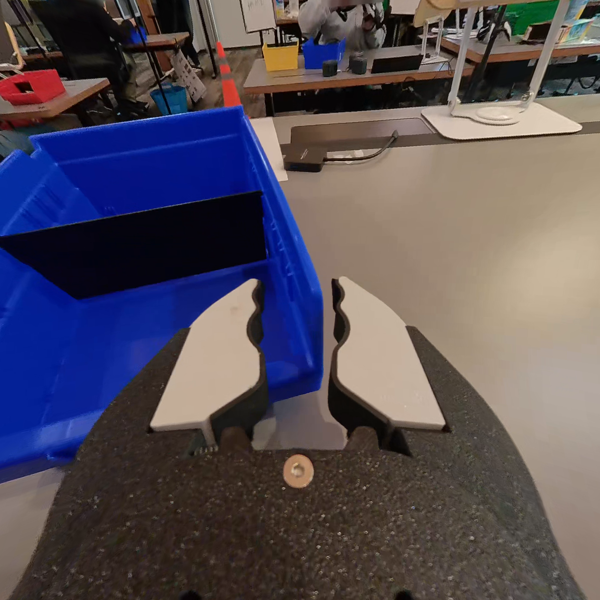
the spot at pixel 31,13 depth from viewpoint: 2.39 metres.
distance camera to the spot at pixel 100,360: 0.20 metres.
nearer to lens (the spot at pixel 40,500 / the spot at pixel 544,20): The spot at pixel 40,500.
